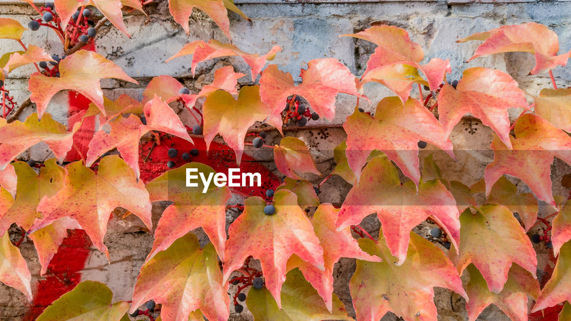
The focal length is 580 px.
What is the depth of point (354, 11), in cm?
54.6
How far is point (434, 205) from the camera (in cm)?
44.7
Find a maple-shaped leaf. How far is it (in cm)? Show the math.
Pixel: (399, 205)
Edges: (347, 193), (457, 220)
Apparent size = √((457 - 347)² + (220 - 193)²) = 113 px
Actual size ≈ 8.8 cm
Depth = focal length · actual size / apparent size = 580 · 8.8 / 113 = 45.2 cm
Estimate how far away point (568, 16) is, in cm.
54.5
